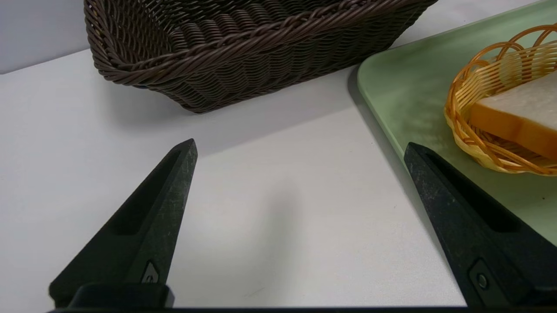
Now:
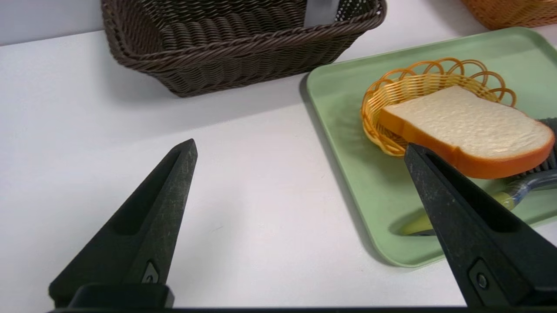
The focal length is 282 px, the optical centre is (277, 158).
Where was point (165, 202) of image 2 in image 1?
on the gripper
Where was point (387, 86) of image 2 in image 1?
[480, 71]
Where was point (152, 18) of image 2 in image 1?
[157, 21]
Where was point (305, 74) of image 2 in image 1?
[354, 68]
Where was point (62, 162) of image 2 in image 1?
[60, 208]
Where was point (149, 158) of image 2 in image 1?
hidden
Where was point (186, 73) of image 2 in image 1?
[198, 82]
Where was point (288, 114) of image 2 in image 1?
[336, 123]
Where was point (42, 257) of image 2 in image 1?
out of view
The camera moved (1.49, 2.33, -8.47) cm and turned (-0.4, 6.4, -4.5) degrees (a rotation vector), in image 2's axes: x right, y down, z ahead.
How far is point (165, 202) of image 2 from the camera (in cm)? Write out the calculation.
Same point in image 1: it moves with the camera, so can't triangulate
Depth by eye ~ 8.6 cm
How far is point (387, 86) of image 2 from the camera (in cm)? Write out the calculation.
Same point in image 1: (480, 71)
Lens distortion: small
With the camera's turn undone = (480, 71) rotated by (0.4, -6.4, 4.5) degrees = (442, 89)
Shift in x = 442 - 387 = 55 px
Pixels from centre = 442 - 277 = 165 px
Depth = (focal length * move right - pixels from centre * move ahead) / shift = (282 * 1.49 - 165 * (-8.47)) / 55 = (420.18 - (-1397.55)) / 55 = 1817.73 / 55 = 33.0 cm
